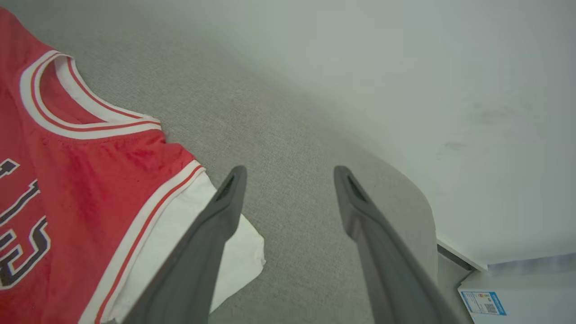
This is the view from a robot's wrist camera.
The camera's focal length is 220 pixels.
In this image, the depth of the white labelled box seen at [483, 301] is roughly 27.6 in.
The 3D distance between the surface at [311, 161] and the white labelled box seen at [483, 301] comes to 34.7 in.
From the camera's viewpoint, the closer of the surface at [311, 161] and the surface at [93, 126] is the surface at [93, 126].
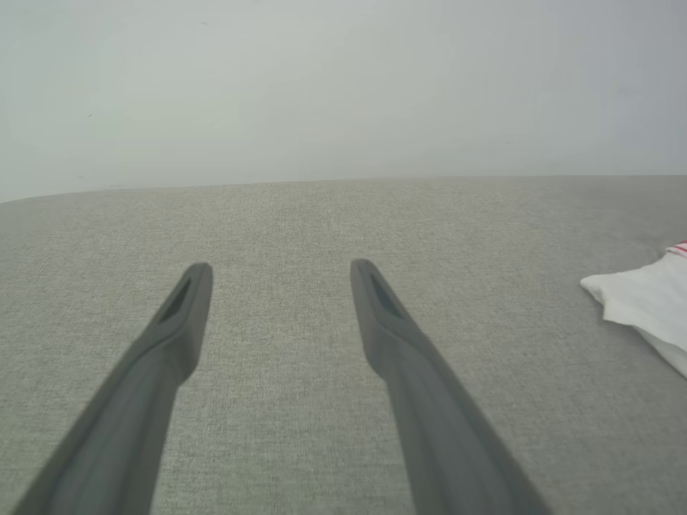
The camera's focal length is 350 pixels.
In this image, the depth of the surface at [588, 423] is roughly 7.3 in.
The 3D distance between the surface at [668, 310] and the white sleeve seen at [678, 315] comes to 0.2 in.
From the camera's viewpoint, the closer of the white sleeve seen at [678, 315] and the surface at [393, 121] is the white sleeve seen at [678, 315].
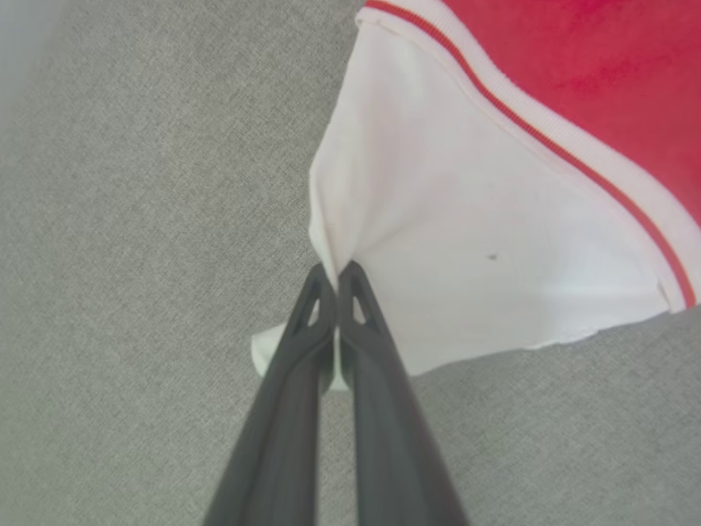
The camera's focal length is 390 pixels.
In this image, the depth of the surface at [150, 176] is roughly 8.0 in.
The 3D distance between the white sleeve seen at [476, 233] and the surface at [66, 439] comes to 10.8 in.
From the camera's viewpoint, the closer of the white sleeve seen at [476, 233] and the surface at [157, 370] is the white sleeve seen at [476, 233].
